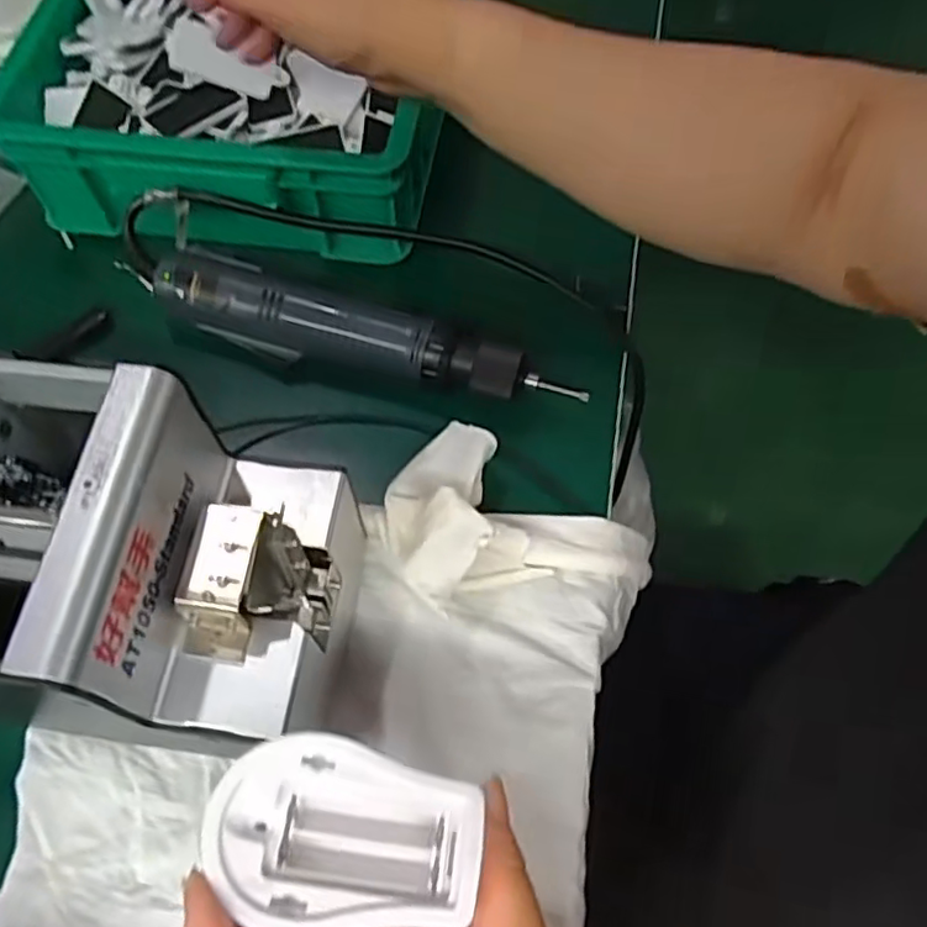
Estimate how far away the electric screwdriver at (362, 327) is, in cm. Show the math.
Edge pixels: (153, 272), (585, 402)
True span across the view ~ 26.8 cm
Span in the image = sqrt((585 - 153)**2 + (402 - 272)**2) = 451 px
Focal length ~ 730 px
Distance from the camera = focal length * true span / span in the image = 730 * 26.8 / 451 = 43.4 cm
